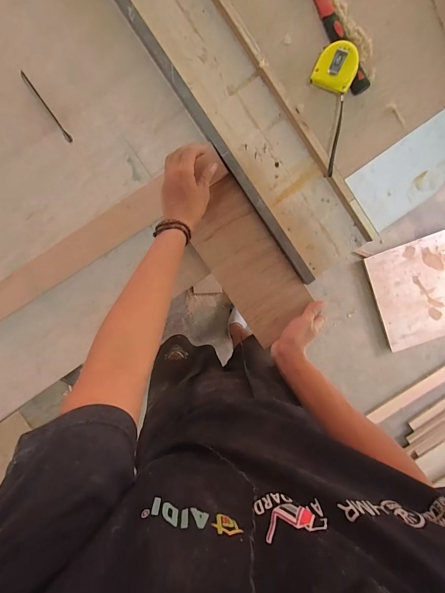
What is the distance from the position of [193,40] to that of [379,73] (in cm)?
34.0

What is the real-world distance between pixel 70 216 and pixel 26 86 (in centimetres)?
24.4

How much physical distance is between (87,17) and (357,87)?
1.670 feet

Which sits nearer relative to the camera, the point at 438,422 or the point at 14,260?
the point at 14,260

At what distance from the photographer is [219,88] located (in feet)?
1.777

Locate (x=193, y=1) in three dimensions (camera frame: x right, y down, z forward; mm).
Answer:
(-51, -515, 526)

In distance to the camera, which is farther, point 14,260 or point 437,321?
point 437,321

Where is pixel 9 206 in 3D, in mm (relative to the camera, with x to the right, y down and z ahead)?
(-418, -176, 591)

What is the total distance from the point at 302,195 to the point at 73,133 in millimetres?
452

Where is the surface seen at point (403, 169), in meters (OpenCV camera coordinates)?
(0.345, -0.243, 0.576)

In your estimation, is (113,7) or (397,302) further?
(397,302)

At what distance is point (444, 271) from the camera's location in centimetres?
149.9

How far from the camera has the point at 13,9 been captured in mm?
562

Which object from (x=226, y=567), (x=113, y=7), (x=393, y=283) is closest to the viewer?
(x=226, y=567)

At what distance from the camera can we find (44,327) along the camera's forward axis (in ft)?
2.088

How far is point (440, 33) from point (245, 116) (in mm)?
378

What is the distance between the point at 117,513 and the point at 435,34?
0.836m

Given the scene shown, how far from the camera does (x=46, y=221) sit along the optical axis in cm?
59.4

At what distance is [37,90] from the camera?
1.846 feet

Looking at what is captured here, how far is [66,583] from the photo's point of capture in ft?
0.513

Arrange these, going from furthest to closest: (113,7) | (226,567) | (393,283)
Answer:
(393,283) → (113,7) → (226,567)

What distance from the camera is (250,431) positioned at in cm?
38.0

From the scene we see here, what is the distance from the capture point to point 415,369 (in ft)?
5.082
